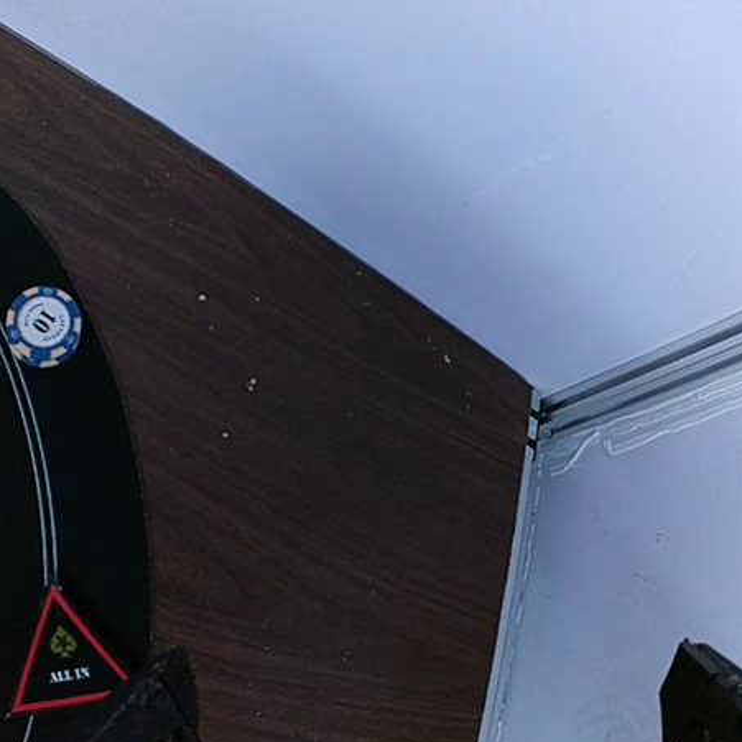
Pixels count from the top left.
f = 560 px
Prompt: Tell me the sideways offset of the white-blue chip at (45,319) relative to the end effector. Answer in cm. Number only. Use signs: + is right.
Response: -19.2

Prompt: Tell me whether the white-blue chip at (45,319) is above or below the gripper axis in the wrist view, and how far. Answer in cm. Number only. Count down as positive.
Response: -2.6

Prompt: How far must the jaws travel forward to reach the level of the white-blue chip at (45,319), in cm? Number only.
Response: 16.2

